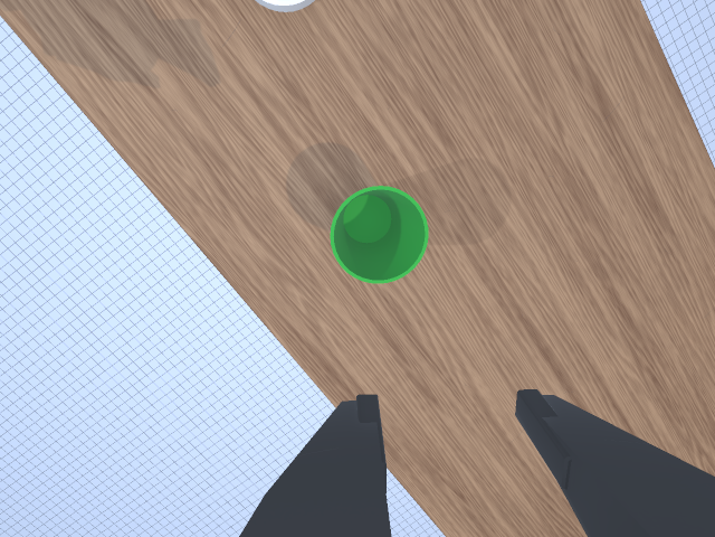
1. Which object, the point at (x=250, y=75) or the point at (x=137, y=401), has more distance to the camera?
the point at (x=137, y=401)
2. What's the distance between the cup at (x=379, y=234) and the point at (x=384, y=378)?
0.176 m
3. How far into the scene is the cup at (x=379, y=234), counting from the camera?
0.452 m
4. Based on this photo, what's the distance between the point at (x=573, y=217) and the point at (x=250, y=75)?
0.375 m
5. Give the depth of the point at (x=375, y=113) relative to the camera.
0.425 m
